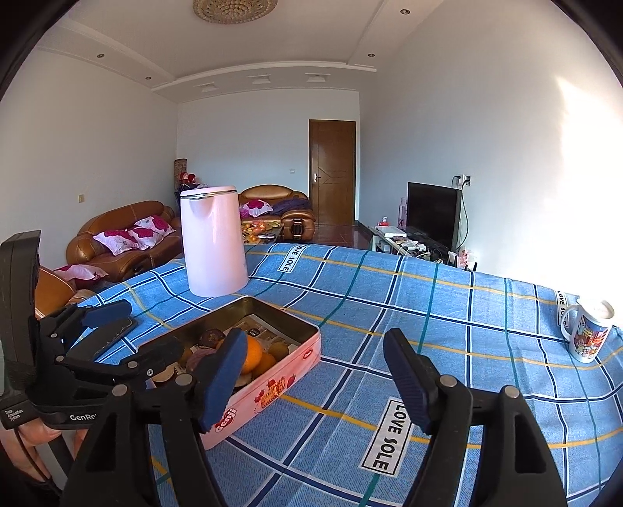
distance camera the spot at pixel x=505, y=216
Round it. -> about 106 centimeters
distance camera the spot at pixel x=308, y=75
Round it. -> about 296 centimeters
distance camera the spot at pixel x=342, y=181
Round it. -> about 427 centimeters
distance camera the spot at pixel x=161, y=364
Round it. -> about 12 centimeters
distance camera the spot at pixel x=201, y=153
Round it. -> about 374 centimeters
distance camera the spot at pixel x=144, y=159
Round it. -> about 277 centimeters
